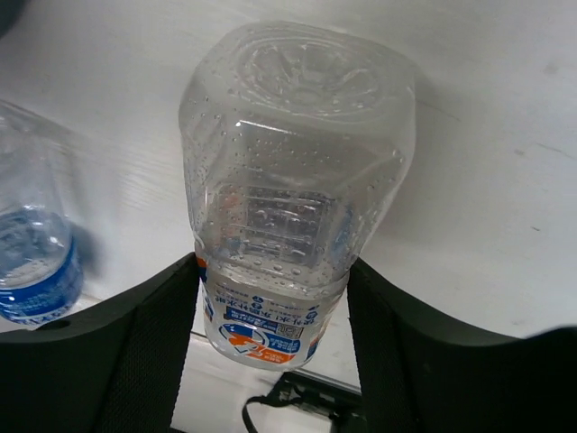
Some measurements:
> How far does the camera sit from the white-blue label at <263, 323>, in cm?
Somewhere near 13.8 centimetres.
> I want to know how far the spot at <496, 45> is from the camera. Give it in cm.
The spot at <496, 45> sits about 11.1 centimetres away.
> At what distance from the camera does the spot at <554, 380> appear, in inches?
I'd say 1.5 inches.
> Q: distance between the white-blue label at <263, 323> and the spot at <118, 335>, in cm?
I get 6.8 centimetres.
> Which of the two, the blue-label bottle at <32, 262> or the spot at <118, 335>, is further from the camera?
It would be the blue-label bottle at <32, 262>.
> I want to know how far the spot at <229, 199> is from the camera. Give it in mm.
Roughly 121 millimetres.
